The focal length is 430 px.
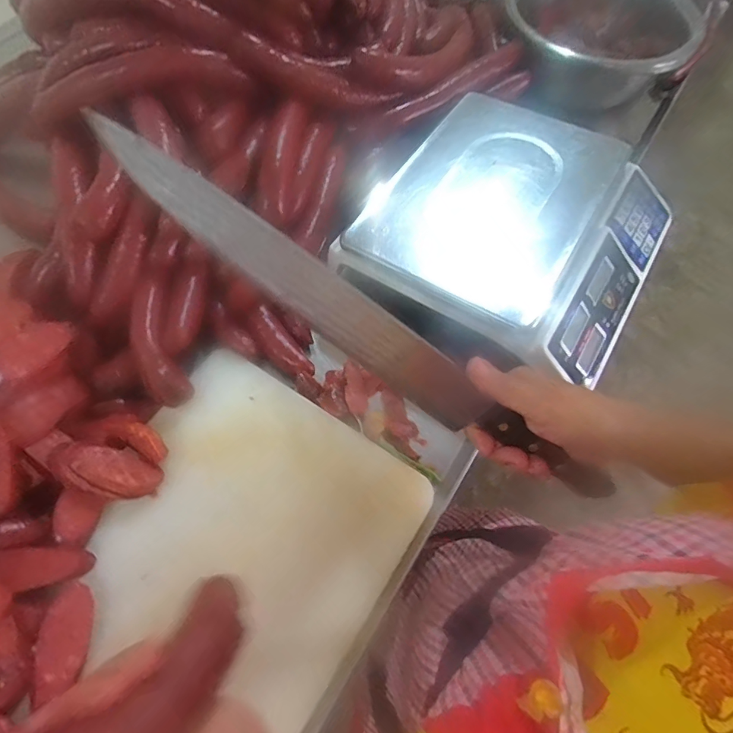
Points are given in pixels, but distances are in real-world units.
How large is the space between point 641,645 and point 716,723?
0.034m

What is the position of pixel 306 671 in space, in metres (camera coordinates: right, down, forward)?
(-0.052, 0.264, 0.376)

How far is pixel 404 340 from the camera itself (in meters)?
0.283

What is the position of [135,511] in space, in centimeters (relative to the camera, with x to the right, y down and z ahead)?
(-22.8, 14.3, 42.9)

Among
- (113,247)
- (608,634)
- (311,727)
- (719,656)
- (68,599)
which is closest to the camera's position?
(719,656)

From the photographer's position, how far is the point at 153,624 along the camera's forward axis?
38.8 cm

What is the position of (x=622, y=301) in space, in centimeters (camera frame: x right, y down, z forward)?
(30.4, -7.7, 51.6)

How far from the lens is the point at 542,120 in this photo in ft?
1.895

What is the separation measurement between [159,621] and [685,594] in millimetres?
403

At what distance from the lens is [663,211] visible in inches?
23.11

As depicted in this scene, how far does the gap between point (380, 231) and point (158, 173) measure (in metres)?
0.280

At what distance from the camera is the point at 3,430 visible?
400 millimetres

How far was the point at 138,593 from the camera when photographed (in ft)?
1.312

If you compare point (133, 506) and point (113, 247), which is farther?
point (113, 247)

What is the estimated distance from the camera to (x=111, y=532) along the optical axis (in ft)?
1.381

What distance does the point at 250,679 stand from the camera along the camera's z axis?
36.6cm

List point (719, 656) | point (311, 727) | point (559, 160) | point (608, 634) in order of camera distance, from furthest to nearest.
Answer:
point (559, 160) → point (311, 727) → point (608, 634) → point (719, 656)

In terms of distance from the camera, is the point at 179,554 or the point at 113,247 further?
the point at 113,247

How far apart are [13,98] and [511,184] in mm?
699

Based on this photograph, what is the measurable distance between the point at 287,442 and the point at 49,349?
0.846 feet

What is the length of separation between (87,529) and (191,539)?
98mm

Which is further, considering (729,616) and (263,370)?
(263,370)

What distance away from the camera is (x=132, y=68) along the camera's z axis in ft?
1.526
